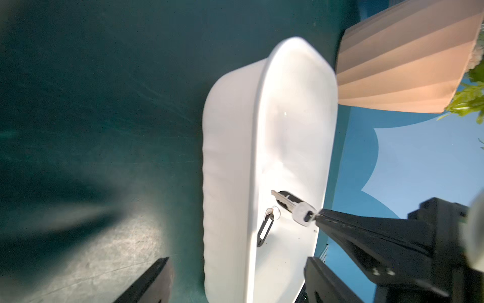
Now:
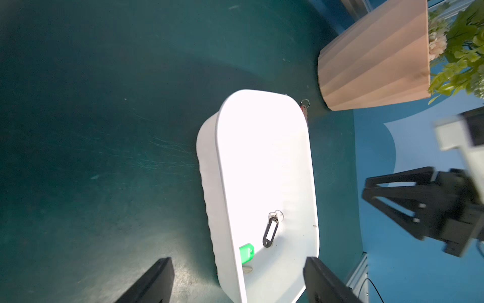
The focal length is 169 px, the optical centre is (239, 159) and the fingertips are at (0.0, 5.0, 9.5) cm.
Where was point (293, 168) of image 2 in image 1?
[307, 164]
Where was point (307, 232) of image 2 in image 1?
[304, 236]
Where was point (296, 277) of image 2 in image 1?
[285, 282]
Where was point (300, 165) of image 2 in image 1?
[316, 162]
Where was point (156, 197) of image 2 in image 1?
[133, 181]
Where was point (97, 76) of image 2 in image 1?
out of view
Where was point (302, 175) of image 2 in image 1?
[316, 174]
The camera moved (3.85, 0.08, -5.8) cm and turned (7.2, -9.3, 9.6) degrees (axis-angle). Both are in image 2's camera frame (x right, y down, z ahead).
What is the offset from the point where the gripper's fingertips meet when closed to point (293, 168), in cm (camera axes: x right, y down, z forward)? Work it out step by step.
Match in image 1: (307, 164)
Lens distortion: small
Without the rotation = (307, 164) rotated by (-7.2, 9.3, -9.6) degrees = (344, 172)
Parallax in x = 344 − 293 = 51 px
Pixels from centre = 344 − 239 = 105 px
Depth = (focal length × move right − pixels from centre × move ahead) ÷ parallax = (169 × 3.85 − 105 × (-5.8)) ÷ 51 = (650.65 − (-609)) ÷ 51 = 1259.65 ÷ 51 = 24.7 cm
Right of the camera = (x − centre x) × depth ÷ focal length = (293 − 239) × 24.7 ÷ 169 = 7.9 cm
Down from the camera = (y − centre y) × depth ÷ focal length = (168 − 159) × 24.7 ÷ 169 = 1.3 cm
Offset = (right, down, depth) − fingertips = (7.9, 1.3, 24.7) − (0.0, 5.0, 9.5) = (7.9, -3.7, 15.2) cm
Between the fingers? no
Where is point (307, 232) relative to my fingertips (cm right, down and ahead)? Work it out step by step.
Match in image 1: (304, 236)
Lens distortion: small
Without the rotation = (304, 236) rotated by (-7.2, 9.3, -9.6) degrees = (360, 255)
Parallax in x = 360 − 307 = 53 px
Pixels from centre = 360 − 239 = 121 px
Depth = (focal length × move right − pixels from centre × move ahead) ÷ parallax = (169 × 3.85 − 121 × (-5.8)) ÷ 53 = (650.65 − (-701.8)) ÷ 53 = 1352.45 ÷ 53 = 25.5 cm
Right of the camera ≈ 10.3 cm
Down from the camera ≈ 10.3 cm
Offset = (right, down, depth) − fingertips = (10.3, 10.3, 25.5) − (0.0, 5.0, 9.5) = (10.3, 5.3, 16.0) cm
Between the fingers? no
